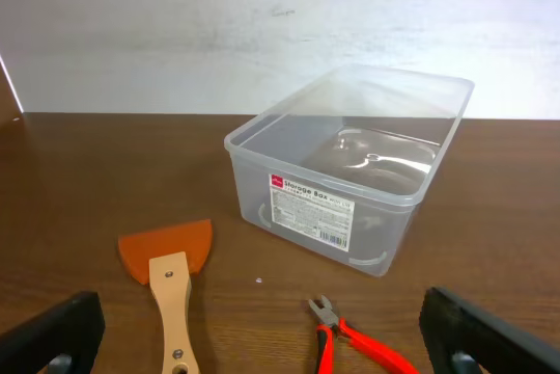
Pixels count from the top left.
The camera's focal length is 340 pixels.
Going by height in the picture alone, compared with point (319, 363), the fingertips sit higher.
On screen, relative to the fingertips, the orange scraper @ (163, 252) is higher.
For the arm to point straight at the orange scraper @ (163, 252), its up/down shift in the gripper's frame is 5.1 inches down.
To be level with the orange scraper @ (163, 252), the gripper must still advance 7.8 inches.
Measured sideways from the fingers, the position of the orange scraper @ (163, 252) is 3.9 inches left.
